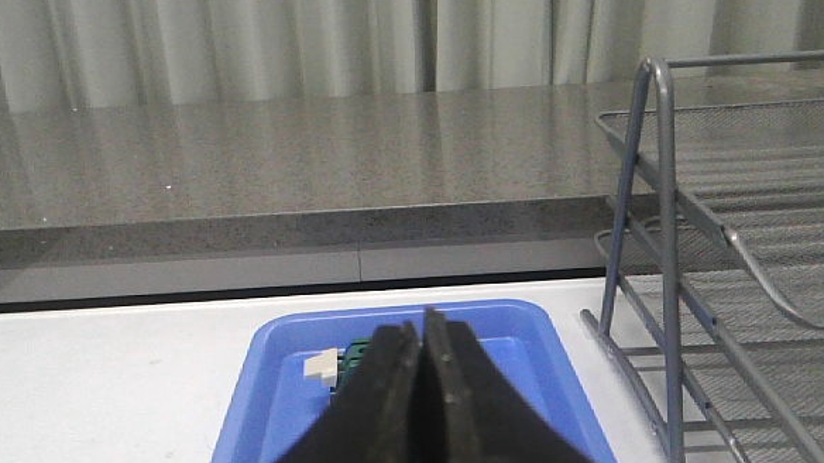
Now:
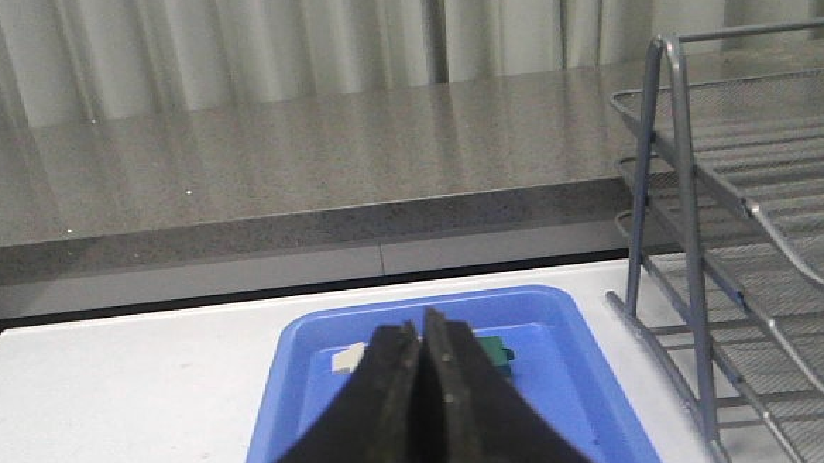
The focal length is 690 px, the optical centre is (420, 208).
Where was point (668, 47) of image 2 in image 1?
[656, 71]
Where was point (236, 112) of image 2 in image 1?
[221, 108]
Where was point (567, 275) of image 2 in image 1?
[544, 291]
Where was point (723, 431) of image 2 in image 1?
[688, 455]
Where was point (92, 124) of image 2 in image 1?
[74, 113]
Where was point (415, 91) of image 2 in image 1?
[403, 98]
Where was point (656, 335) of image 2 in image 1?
[628, 355]
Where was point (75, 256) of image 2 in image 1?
[48, 245]
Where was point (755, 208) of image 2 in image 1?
[733, 235]
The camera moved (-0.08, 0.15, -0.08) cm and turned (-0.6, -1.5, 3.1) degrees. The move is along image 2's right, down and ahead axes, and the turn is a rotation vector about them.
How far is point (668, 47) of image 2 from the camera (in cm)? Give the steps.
Match in image 1: (656, 71)
Lens distortion: small
Corrected for the turn = (656, 71) rotated by (0.6, 1.5, -3.1) degrees = (669, 49)
Disparity in y = 49 - 47 = 2 px, too small to triangulate
Depth ~ 44.1 cm
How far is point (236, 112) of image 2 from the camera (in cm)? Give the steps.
Match in image 1: (221, 108)
Lens distortion: small
Corrected for the turn = (221, 108) rotated by (0.6, 1.5, -3.1) degrees = (235, 112)
Disparity in x = 235 - 236 = -1 px, too small to triangulate
Depth ~ 121.7 cm
